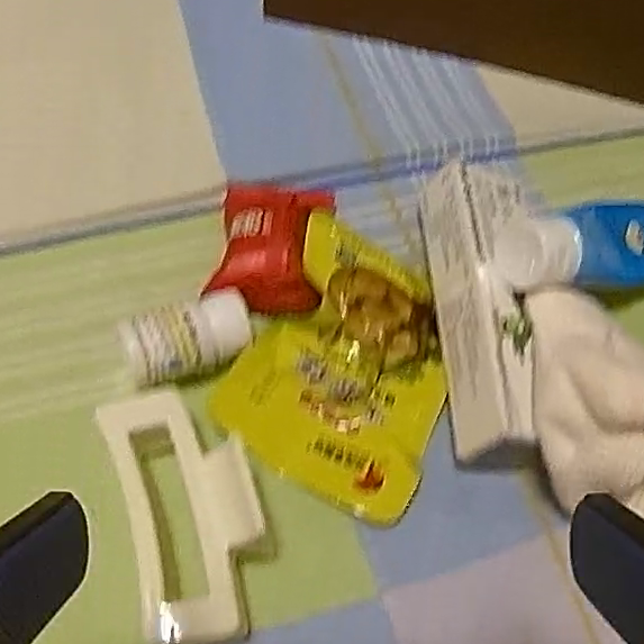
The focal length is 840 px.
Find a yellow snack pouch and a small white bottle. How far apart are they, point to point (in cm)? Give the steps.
Yellow snack pouch: pixel (338, 392), depth ≈ 31.3 cm
Small white bottle: pixel (183, 334), depth ≈ 30.0 cm
Offset across the image ≈ 6.0 cm
Depth offset = 31.3 − 30.0 = 1.3 cm
Straight-line distance = √(offset across the image² + depth offset²) = √(6.0² + 1.3²) = 6.1 cm
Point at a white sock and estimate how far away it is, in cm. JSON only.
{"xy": [620, 426], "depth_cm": 27.3}
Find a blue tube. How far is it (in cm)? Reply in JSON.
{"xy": [609, 252], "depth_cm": 33.6}
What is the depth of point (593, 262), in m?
0.32
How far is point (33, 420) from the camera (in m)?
0.30
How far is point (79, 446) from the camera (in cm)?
29.6
